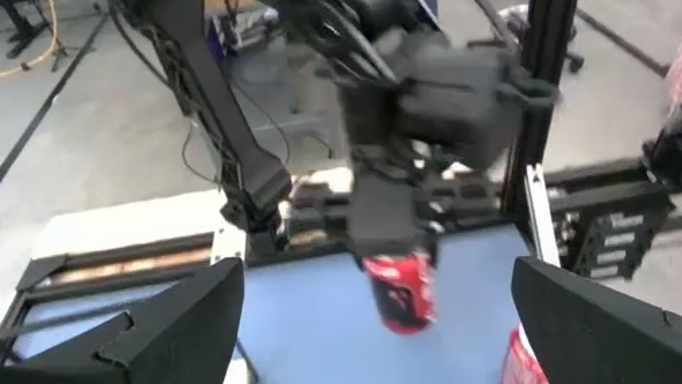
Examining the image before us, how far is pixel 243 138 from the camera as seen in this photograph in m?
0.527

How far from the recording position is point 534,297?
9.6 cm

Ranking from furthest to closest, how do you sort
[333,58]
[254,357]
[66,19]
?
[66,19], [254,357], [333,58]

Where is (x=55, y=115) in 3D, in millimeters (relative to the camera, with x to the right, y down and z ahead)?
(-1936, -522, 2934)

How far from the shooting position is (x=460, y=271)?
59.0 cm

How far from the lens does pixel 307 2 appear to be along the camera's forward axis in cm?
29.6

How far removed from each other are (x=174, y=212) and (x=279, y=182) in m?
0.283

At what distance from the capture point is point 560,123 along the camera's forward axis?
213.0cm

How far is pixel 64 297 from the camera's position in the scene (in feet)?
2.099

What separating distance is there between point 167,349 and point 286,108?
226.4cm

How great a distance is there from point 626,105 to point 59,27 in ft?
14.534

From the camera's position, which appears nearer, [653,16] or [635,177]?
[635,177]

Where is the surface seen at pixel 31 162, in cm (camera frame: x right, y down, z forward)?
(-179.8, -17.3, 250.3)

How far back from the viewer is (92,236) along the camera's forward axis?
73.5 cm

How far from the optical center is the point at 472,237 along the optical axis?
630 mm

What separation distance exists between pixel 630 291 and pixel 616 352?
5.475 feet

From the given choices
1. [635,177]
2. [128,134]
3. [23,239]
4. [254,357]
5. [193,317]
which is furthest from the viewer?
[128,134]

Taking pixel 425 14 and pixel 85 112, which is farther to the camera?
pixel 85 112

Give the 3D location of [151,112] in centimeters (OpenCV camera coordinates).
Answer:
(-120.8, -50.7, 277.4)

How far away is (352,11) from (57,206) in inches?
93.42

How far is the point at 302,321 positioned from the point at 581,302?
0.514 metres

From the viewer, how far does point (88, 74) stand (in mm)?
3388

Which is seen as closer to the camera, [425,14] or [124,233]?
[425,14]
